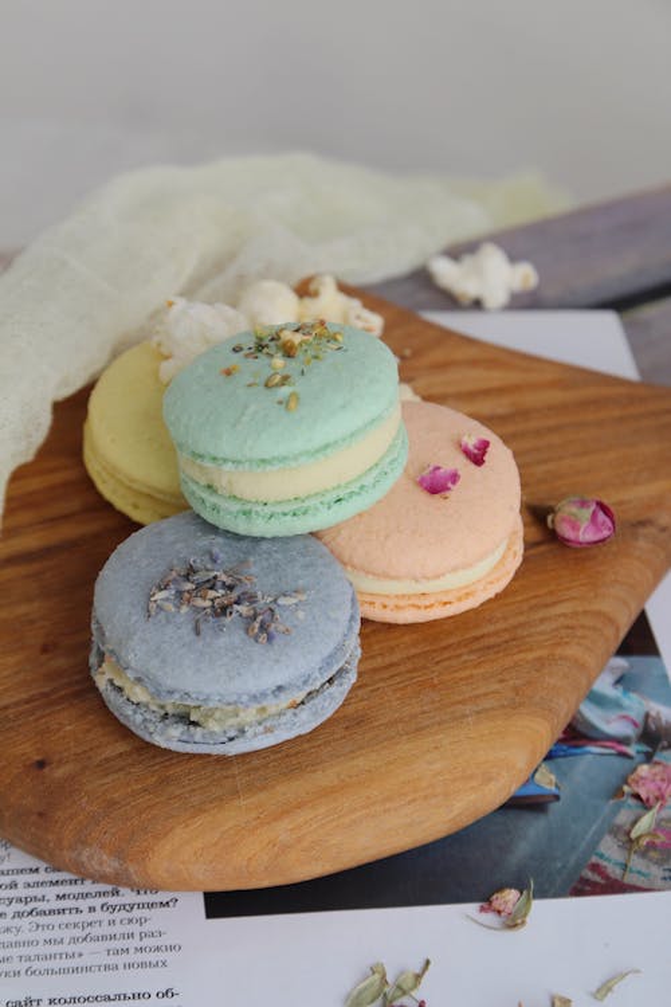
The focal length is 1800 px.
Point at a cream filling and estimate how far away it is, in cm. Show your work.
Location: (302, 473)
Opposite edges: (195, 481), (391, 443)
Span in pixels = √((391 − 195)² + (481 − 443)²) = 200 px
Physical span ≈ 3.7 cm
Depth = focal length × physical span / span in pixels = 1800 × 3.7 / 200 = 33.3 cm
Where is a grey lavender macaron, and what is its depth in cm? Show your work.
Location: (223, 635)
Opposite edges: (94, 627), (357, 646)
Span in pixels = √((357 − 94)² + (646 − 627)²) = 264 px
Physical span ≈ 4.8 cm
Depth = focal length × physical span / span in pixels = 1800 × 4.8 / 264 = 32.7 cm
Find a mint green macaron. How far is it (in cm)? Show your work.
Location: (287, 427)
Opposite edges: (177, 457), (397, 398)
Span in pixels = √((397 − 177)² + (457 − 398)²) = 228 px
Physical span ≈ 4.3 cm
Depth = focal length × physical span / span in pixels = 1800 × 4.3 / 228 = 33.9 cm
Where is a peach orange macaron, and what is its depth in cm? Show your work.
Location: (436, 522)
Opposite edges: (385, 619), (487, 428)
Span in pixels = √((487 − 385)² + (619 − 428)²) = 217 px
Physical span ≈ 4.2 cm
Depth = focal length × physical span / span in pixels = 1800 × 4.2 / 217 = 34.8 cm
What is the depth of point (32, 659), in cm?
35.0
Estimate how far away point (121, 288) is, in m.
0.428
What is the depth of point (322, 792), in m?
0.325
